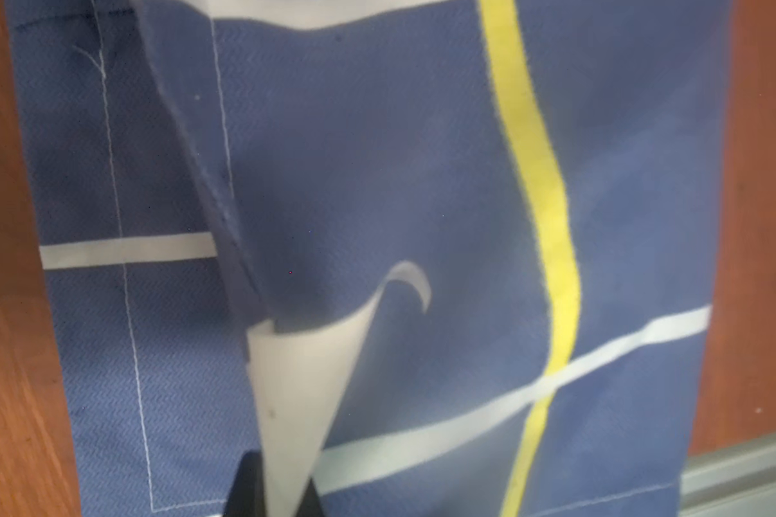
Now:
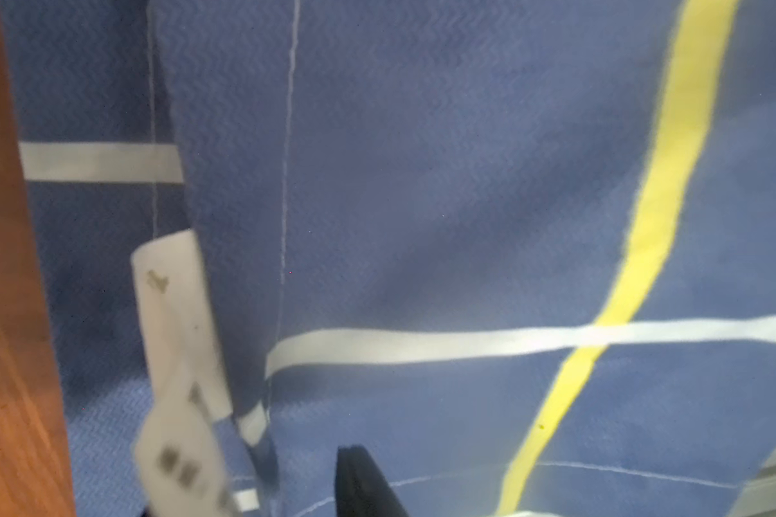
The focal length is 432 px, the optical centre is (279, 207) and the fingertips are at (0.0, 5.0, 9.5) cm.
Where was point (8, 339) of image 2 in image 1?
[31, 384]
